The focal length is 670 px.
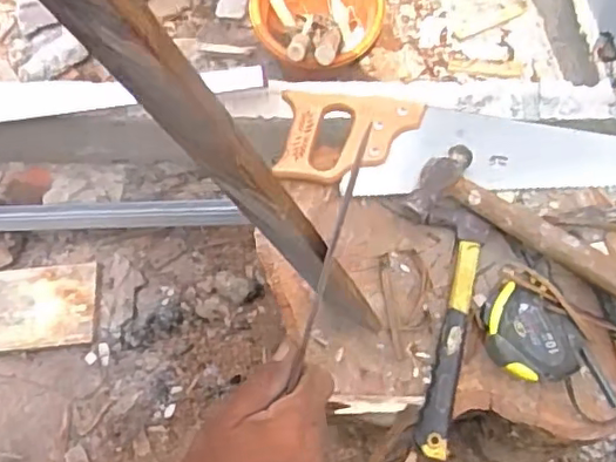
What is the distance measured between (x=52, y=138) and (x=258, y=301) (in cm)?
48.6

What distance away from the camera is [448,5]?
4.800ft

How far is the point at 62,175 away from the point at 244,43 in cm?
47.5

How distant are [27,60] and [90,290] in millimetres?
528

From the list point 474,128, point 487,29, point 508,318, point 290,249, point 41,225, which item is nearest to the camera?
point 290,249

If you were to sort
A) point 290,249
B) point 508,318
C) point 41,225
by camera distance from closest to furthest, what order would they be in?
point 290,249 < point 508,318 < point 41,225

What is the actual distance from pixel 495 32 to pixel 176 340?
911 mm

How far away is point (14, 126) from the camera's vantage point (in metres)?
1.21

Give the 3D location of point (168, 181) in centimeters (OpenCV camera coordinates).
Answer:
(-28.8, -10.3, 141.1)

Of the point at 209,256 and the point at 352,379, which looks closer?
the point at 352,379

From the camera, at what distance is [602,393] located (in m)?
0.66

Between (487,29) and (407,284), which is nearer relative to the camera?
(407,284)

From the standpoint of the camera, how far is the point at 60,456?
1.26m

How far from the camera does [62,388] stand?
4.260ft

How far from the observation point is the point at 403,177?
743mm

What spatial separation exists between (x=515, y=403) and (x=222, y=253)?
804 millimetres

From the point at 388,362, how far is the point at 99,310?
79.5 cm

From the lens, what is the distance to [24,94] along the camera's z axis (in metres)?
1.25

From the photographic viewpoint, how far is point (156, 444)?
4.063ft

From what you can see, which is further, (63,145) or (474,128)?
(63,145)

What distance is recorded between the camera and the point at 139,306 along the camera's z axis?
52.06 inches

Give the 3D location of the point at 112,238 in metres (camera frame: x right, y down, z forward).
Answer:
(-0.394, 0.015, 1.380)

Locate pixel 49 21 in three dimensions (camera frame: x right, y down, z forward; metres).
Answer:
(-0.549, -0.447, 1.465)
